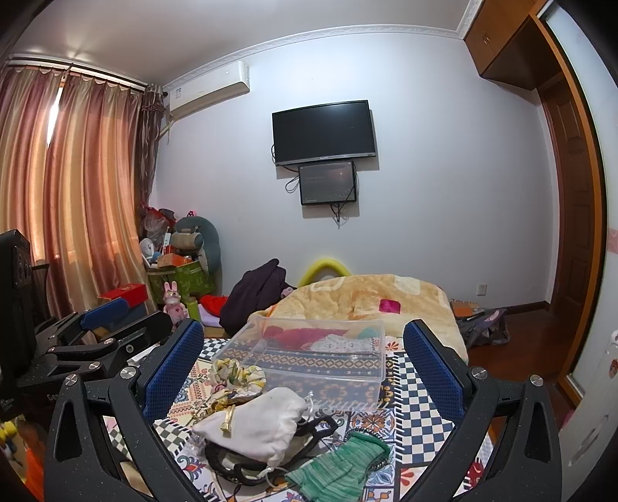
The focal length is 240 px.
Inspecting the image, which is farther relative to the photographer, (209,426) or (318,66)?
(318,66)

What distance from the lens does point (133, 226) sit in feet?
5.494

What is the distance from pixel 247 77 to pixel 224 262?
166.2cm

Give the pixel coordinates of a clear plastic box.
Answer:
(309,359)

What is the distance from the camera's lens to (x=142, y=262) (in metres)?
1.674

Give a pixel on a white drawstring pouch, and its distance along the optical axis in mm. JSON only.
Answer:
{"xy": [259, 425], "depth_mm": 203}

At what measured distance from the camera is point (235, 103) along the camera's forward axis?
1708 mm

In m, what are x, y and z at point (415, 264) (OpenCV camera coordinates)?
(0.839, 0.059, 1.630)

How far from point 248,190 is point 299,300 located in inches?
45.88

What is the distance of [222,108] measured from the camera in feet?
5.734

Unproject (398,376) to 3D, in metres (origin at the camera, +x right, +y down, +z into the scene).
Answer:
(0.163, 0.203, 0.343)

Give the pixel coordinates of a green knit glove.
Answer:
(340, 467)

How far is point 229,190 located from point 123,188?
0.971 m

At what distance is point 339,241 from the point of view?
1.743 meters

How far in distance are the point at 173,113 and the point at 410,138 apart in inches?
84.63

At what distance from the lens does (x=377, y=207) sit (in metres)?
1.623

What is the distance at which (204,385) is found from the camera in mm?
369

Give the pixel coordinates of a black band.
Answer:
[247, 475]

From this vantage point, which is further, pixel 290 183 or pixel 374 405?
pixel 290 183

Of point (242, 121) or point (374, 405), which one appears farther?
point (242, 121)

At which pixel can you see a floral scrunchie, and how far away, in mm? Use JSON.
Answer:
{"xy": [238, 373], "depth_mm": 296}

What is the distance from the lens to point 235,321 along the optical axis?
3.291 feet
